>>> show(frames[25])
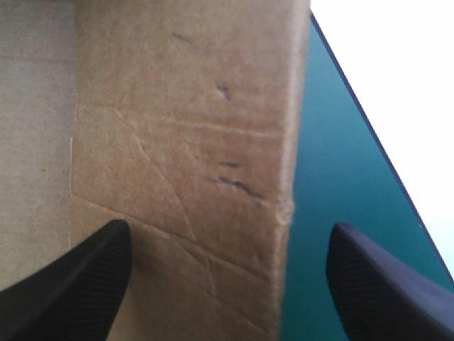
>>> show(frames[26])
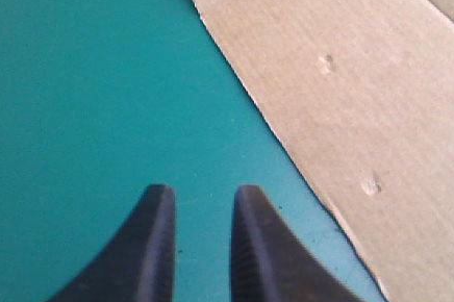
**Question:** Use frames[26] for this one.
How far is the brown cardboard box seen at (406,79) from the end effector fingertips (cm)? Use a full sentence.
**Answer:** Distance from the claw tips to the brown cardboard box seen at (406,79) is estimated at 17.7 cm.

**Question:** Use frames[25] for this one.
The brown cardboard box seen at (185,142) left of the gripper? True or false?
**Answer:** True

